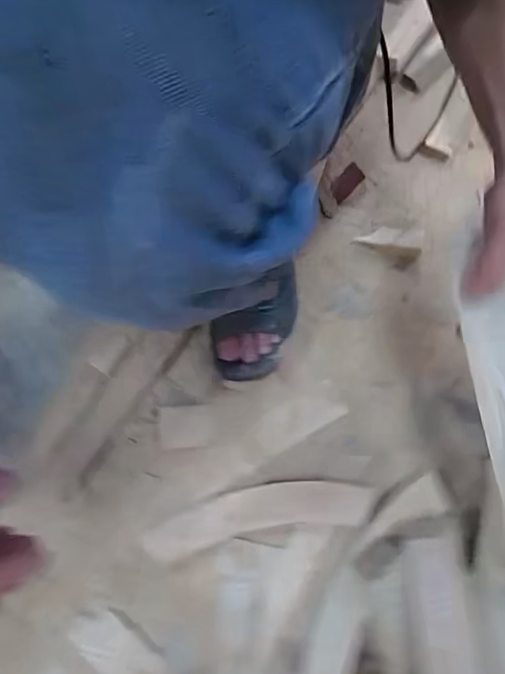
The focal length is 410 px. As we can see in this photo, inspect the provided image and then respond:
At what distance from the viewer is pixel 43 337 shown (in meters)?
0.582

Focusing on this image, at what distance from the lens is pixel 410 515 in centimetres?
43.3

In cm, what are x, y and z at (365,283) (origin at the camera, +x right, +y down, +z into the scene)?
(15.7, -7.2, 56.5)

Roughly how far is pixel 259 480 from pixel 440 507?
8.25 inches

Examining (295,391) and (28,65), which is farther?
(295,391)

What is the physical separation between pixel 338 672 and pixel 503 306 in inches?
15.58

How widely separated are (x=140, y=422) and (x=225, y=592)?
0.223 meters

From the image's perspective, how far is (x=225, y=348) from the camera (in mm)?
513

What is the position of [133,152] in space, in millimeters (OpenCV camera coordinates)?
(-35, -54, 131)

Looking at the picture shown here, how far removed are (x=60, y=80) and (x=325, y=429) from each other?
454mm

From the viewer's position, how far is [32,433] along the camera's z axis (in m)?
0.540

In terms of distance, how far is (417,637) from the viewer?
1.129 ft

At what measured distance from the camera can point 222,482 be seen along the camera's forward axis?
49.1cm

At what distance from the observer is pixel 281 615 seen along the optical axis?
434mm

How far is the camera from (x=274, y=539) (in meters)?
0.466

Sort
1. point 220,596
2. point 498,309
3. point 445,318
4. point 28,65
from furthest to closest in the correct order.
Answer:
point 445,318
point 220,596
point 498,309
point 28,65

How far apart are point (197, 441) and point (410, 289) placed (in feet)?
1.140

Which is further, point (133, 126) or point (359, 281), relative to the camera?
point (359, 281)

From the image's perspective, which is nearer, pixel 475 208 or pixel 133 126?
pixel 133 126

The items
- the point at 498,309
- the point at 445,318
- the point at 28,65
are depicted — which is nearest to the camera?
the point at 28,65

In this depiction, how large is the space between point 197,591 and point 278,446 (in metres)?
0.186

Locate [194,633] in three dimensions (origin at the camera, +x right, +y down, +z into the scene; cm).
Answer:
(-6.3, 32.6, 43.8)

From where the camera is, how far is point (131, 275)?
0.477ft
